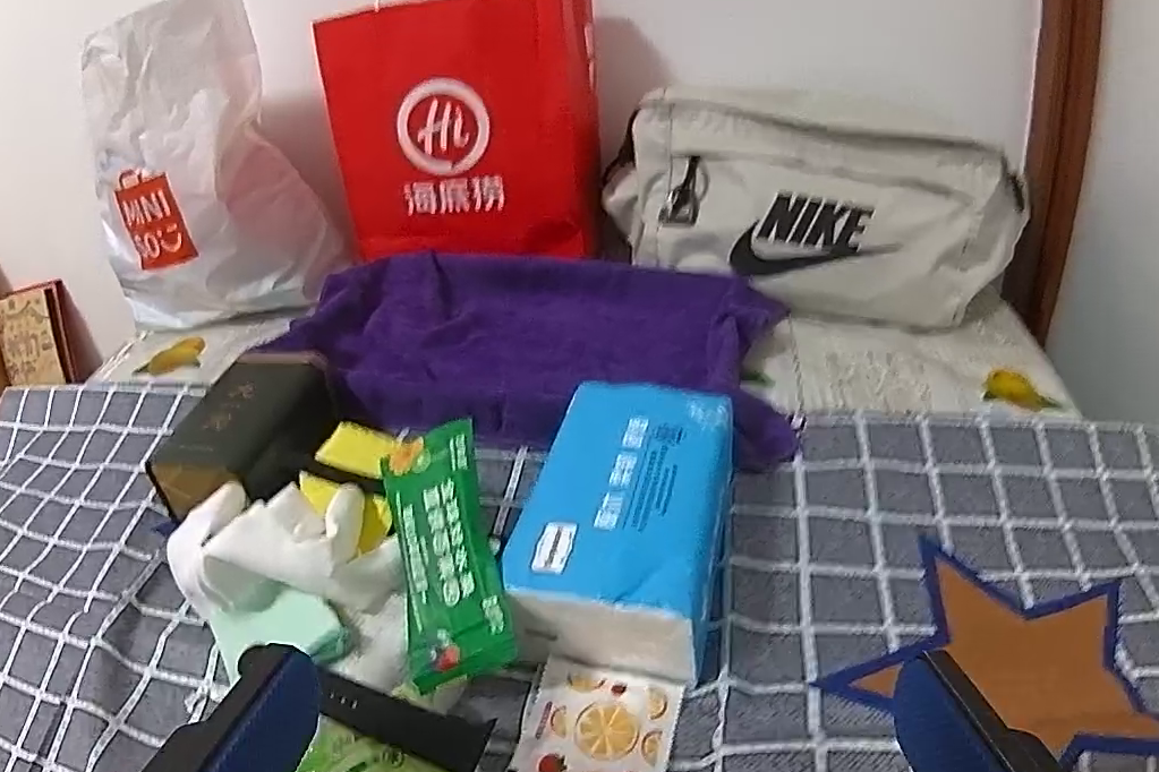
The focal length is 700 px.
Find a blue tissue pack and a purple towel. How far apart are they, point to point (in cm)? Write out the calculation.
Blue tissue pack: at (613, 550), depth: about 29.3 cm
Purple towel: at (424, 341), depth: about 53.7 cm
Offset in the image plane: about 19.7 cm
Depth offset = 53.7 - 29.3 = 24.4 cm
Distance = sqrt(offset in the image plane^2 + depth offset^2) = sqrt(19.7^2 + 24.4^2) = 31.4 cm
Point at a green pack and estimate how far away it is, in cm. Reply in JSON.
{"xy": [462, 632], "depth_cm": 28.2}
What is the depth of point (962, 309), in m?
0.55
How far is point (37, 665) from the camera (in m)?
0.30
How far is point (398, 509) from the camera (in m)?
0.32
